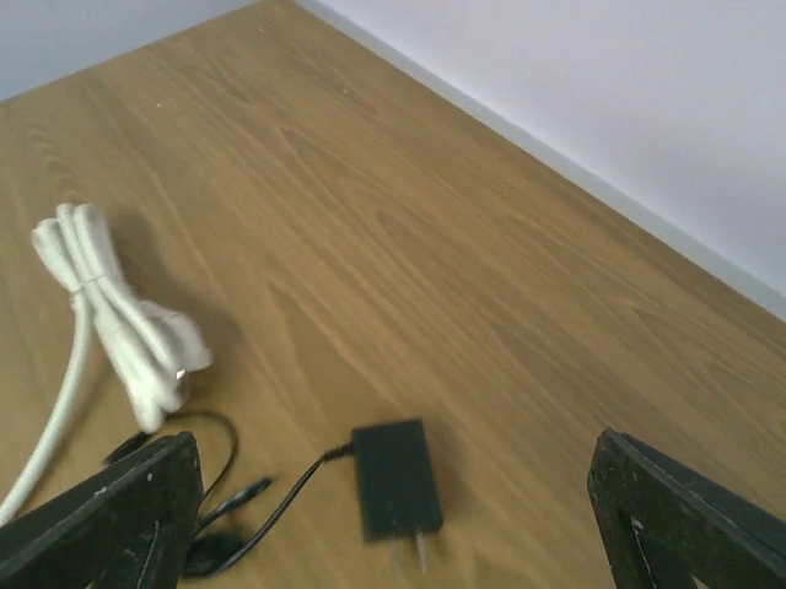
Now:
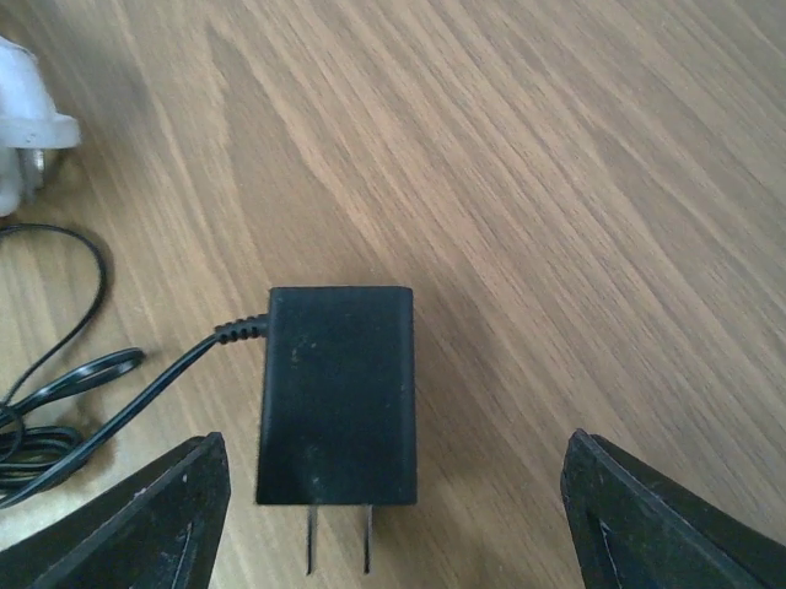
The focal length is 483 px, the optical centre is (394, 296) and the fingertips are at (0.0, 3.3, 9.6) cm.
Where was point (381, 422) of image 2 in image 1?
[422, 483]
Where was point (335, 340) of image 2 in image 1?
[390, 449]
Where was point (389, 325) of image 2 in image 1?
[415, 438]
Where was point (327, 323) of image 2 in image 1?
[384, 441]
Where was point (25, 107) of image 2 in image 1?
[195, 348]
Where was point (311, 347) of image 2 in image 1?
[379, 455]
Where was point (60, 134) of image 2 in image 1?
[206, 359]
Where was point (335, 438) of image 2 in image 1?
[400, 495]
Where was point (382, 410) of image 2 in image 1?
[421, 477]
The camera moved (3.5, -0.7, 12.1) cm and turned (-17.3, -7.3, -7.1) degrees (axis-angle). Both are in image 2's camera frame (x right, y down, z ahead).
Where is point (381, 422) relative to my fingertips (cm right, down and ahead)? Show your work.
Same point in image 1: (422, 483)
Lens distortion: small
Corrected for the turn = (422, 483) rotated by (17.3, 7.3, 7.1) degrees = (467, 336)
Parallax in x = 467 - 381 = 86 px
Pixels from centre = 467 - 394 = 73 px
Depth = (focal length × move right - pixels from centre × move ahead) / parallax = (483 × 3.5 - 73 × 12.1) / 86 = (1690.5 - 883.3) / 86 = 807.2 / 86 = 9.4 cm
Right of the camera = (x - centre x) × depth / focal length = (381 - 394) × 9.4 / 483 = -0.3 cm
Down from the camera = (y - centre y) × depth / focal length = (422 - 296) × 9.4 / 483 = 2.5 cm
Offset = (right, down, depth) - fingertips = (-0.3, 2.5, 9.4) - (0.0, 3.3, 9.6) = (-0.3, -0.8, -0.2) cm
Is that point where the fingertips would close? yes
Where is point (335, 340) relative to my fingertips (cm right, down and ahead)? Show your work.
Same point in image 1: (390, 449)
Lens distortion: small
Corrected for the turn = (390, 449) rotated by (17.3, 7.3, 7.1) degrees = (442, 301)
Parallax in x = 442 - 335 = 107 px
Pixels from centre = 442 - 394 = 48 px
Depth = (focal length × move right - pixels from centre × move ahead) / parallax = (483 × 3.5 - 48 × 12.1) / 107 = (1690.5 - 580.8) / 107 = 1109.7 / 107 = 10.4 cm
Right of the camera = (x - centre x) × depth / focal length = (335 - 394) × 10.4 / 483 = -1.3 cm
Down from the camera = (y - centre y) × depth / focal length = (340 - 296) × 10.4 / 483 = 0.9 cm
Offset = (right, down, depth) - fingertips = (-1.3, 0.9, 10.4) - (0.0, 3.3, 9.6) = (-1.3, -2.4, 0.8) cm
Is that point where the fingertips would close? no
